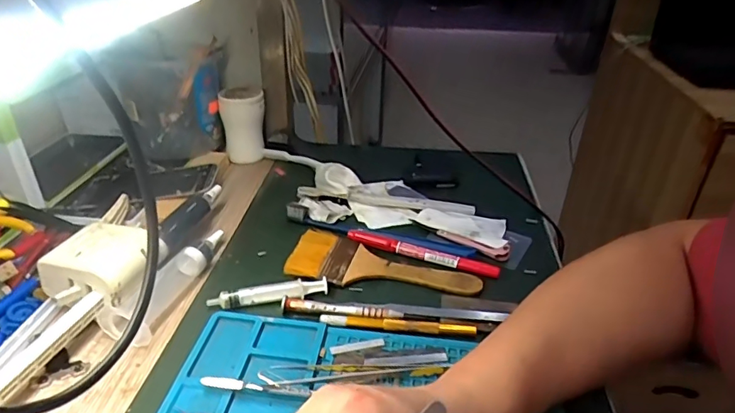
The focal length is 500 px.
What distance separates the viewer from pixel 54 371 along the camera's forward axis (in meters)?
0.333

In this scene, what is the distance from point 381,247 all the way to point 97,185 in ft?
1.070

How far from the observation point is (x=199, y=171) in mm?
546

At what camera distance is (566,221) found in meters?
1.056

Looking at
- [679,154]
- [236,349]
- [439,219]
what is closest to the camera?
[236,349]

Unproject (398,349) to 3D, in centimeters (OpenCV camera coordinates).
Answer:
(2.2, 10.2, 35.7)

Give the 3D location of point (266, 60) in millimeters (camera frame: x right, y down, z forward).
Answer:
(-128, -184, 631)

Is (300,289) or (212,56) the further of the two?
(212,56)

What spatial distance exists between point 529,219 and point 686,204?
0.401 metres

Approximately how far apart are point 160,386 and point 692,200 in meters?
0.760

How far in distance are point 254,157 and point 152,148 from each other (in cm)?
11.9

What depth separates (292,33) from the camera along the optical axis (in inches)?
21.03

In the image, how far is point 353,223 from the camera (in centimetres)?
50.4

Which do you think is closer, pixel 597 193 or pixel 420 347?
pixel 420 347

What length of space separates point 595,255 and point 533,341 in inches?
4.26

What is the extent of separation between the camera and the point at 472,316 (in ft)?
1.262

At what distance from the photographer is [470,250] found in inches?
17.94

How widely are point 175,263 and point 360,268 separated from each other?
0.159 m

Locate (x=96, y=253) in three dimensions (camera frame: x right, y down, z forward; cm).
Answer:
(-20.3, 3.5, 36.7)

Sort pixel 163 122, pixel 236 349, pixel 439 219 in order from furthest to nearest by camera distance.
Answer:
pixel 163 122 → pixel 439 219 → pixel 236 349

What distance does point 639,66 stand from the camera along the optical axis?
94.2 centimetres

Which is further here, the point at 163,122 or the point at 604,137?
the point at 604,137

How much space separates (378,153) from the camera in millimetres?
658
